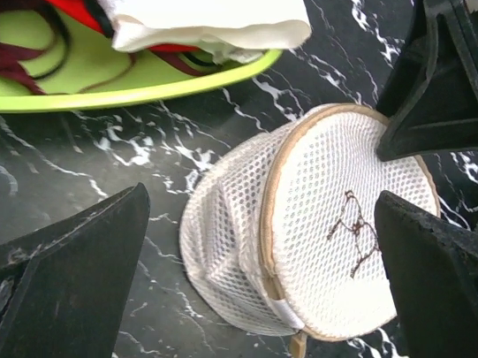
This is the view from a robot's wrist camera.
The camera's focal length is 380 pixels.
(1) Could a small rightward step, from the camera's view, help line the gripper up with the dark-brown line drawing located at (360, 224)? Return JSON.
Solution: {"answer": "yes"}
(2) A card covers exactly one half of the image, left or right. Which half must it be if the dark-brown line drawing located at (360, 224) is hidden? Return JSON.
Solution: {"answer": "right"}
